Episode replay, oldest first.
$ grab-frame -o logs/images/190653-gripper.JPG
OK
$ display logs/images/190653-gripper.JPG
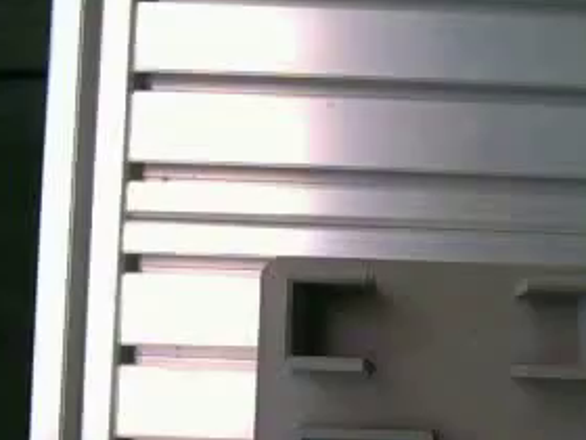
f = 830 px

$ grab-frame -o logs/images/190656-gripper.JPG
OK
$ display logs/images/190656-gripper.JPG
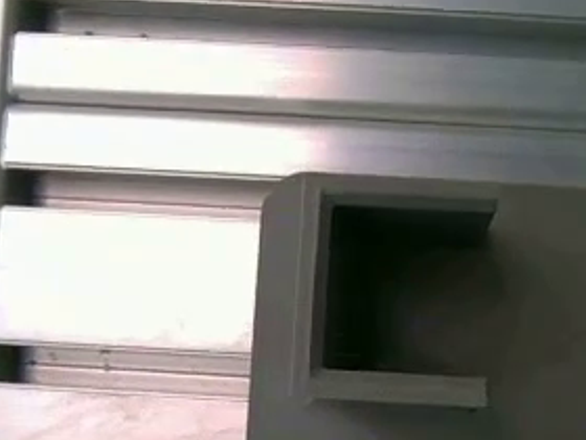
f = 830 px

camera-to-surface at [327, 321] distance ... 144 mm
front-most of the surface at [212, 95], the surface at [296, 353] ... the surface at [296, 353]
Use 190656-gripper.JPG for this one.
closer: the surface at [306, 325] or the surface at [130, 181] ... the surface at [306, 325]
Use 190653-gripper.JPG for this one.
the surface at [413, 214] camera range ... 361 mm
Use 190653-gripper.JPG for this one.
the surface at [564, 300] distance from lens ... 332 mm
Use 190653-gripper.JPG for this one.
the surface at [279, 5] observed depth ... 385 mm
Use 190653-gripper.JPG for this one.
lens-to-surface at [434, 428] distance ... 336 mm
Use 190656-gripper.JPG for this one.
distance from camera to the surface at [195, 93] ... 199 mm
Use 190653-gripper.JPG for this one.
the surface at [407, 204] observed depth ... 362 mm
